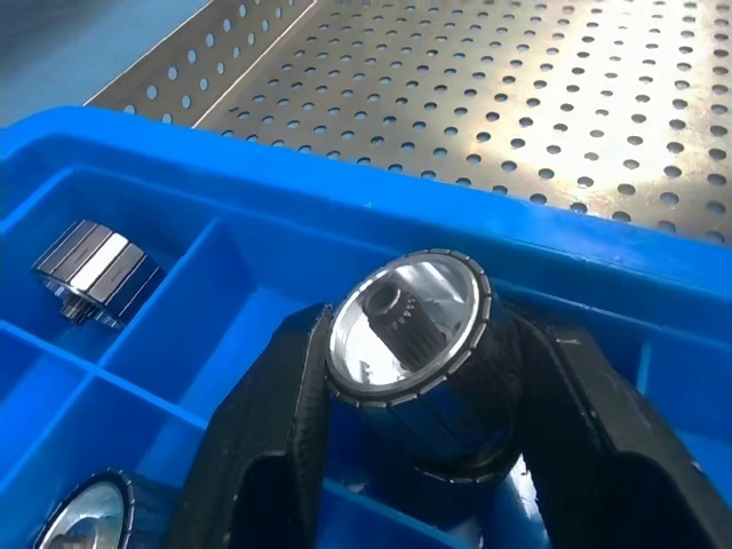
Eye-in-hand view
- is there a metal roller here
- yes
